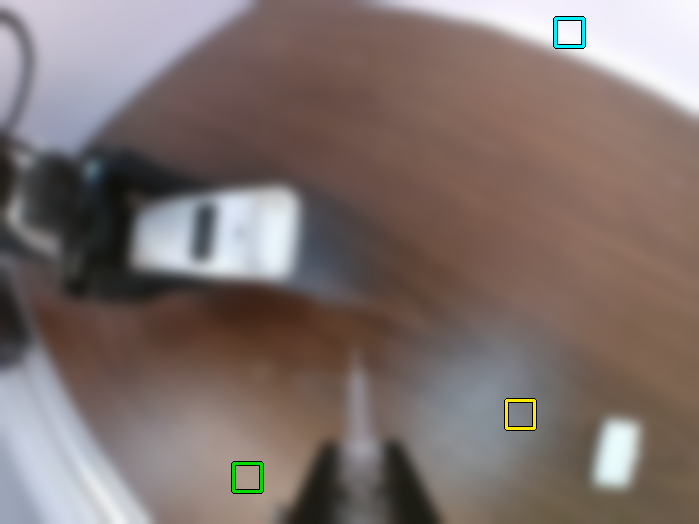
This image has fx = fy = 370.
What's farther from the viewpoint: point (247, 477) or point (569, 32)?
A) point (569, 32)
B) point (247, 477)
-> A
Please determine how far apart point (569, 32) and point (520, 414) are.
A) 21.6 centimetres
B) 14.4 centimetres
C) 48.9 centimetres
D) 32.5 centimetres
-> C
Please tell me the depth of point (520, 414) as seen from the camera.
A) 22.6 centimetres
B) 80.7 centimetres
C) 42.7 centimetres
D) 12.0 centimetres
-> A
